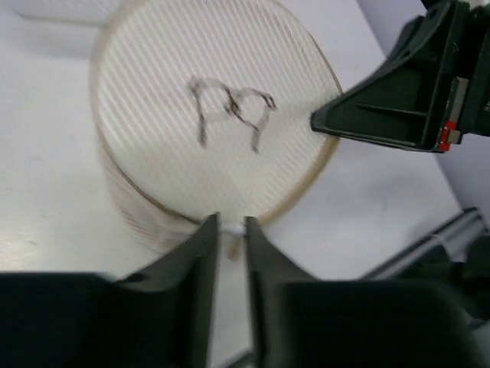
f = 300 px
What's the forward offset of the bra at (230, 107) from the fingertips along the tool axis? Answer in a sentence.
I'd say 7.5 cm.
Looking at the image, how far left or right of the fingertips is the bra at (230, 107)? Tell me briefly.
Estimate: 0.3 cm left.
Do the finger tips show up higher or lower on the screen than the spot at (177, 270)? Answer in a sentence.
In the photo, the finger tips appear higher than the spot at (177, 270).
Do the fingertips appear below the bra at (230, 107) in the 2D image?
Yes.
